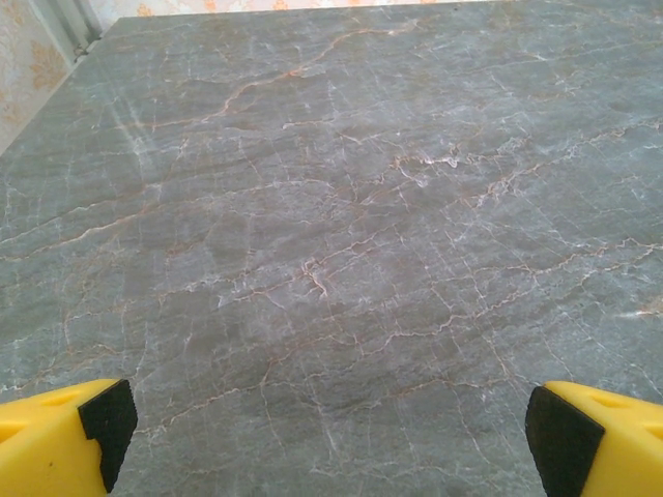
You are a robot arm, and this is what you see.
Pick the nearer of the spot at [313, 137] and the spot at [574, 251]. -> the spot at [574, 251]
Please tell me the depth of the spot at [175, 79] as seen from the camera. Report lengths in cm. Roughly is fine. -> around 32 centimeters
Which is closer to where the photo was taken from, the spot at [532, 230] or the spot at [564, 477]? -> the spot at [564, 477]
I want to know how far the spot at [442, 206] is from the camera. Report lengths in cm. Roughly is fine. -> around 22 centimeters
